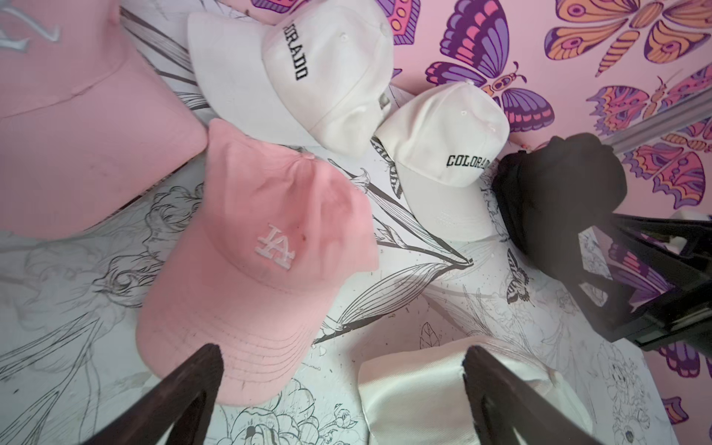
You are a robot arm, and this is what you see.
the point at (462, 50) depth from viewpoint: 16.3 in
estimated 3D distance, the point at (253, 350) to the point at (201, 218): 3.9 in
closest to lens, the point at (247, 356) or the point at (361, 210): the point at (247, 356)
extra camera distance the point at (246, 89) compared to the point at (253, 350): 3.6 in
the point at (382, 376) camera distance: 8.4 in
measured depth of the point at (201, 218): 7.6 in
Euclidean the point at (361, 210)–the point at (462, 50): 13.5 in
